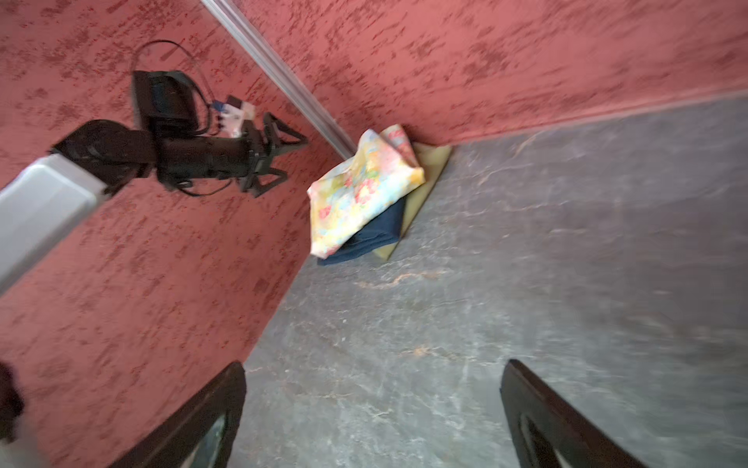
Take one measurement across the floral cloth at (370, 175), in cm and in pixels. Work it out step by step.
Actual span: about 23.6 cm
Edges: (311, 222), (410, 145)
Span in the image = sqrt((410 - 311)^2 + (222 - 145)^2) = 125 px
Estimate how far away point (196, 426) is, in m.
0.070
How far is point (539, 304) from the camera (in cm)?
27.6
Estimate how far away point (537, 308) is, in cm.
27.5
